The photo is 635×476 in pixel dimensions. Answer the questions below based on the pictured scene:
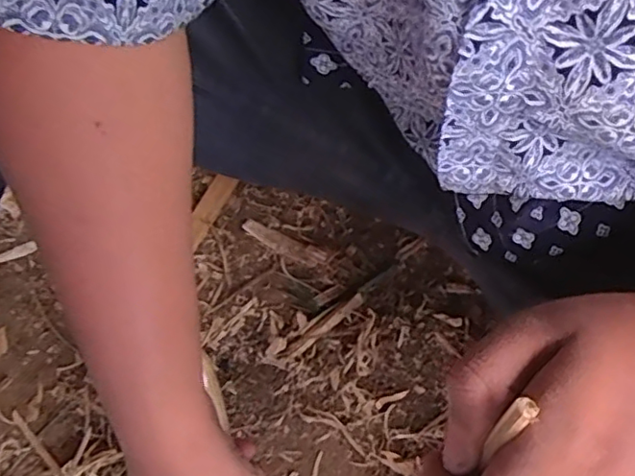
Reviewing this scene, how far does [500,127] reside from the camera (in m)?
0.236

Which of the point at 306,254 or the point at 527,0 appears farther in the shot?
the point at 306,254

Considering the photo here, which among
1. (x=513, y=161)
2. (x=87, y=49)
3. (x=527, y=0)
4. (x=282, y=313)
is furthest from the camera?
(x=282, y=313)

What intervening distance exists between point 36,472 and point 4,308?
0.465 ft

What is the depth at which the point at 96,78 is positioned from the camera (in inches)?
8.93

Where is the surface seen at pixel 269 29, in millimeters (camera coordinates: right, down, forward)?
(-27, -119, 340)

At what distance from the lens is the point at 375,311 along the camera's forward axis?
45.4 centimetres

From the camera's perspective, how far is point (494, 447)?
19.2cm

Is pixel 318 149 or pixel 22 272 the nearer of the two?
pixel 318 149

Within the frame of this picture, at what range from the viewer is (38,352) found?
0.473m

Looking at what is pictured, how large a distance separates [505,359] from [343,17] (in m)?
0.160

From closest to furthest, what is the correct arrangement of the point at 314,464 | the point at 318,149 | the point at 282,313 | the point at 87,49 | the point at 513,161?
the point at 87,49 → the point at 513,161 → the point at 318,149 → the point at 314,464 → the point at 282,313

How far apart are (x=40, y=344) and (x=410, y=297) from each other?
0.961 feet

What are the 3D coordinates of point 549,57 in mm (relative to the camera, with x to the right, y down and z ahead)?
(79, -62, 201)

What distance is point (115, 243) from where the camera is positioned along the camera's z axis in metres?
0.250

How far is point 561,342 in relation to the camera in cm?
20.4

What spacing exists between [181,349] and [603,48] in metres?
0.210

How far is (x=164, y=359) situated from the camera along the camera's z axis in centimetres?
27.0

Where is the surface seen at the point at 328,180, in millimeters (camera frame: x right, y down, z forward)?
(7, -37, 384)

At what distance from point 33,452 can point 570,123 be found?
1.341ft

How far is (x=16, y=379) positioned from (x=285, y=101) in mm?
300

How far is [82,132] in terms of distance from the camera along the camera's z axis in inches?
9.10
